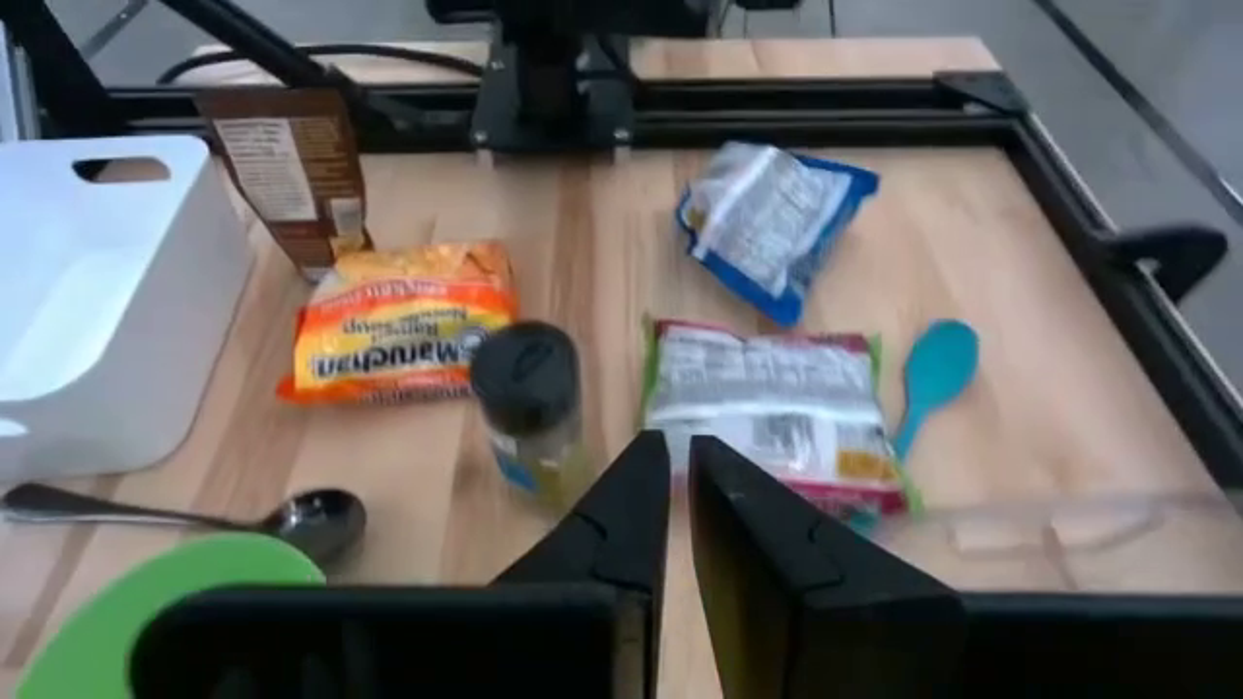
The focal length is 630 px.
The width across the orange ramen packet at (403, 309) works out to 12.2 cm.
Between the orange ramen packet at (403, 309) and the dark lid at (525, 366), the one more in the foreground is the dark lid.
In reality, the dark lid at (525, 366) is 4.2 cm wide.
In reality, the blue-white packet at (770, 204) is 9.3 cm wide.
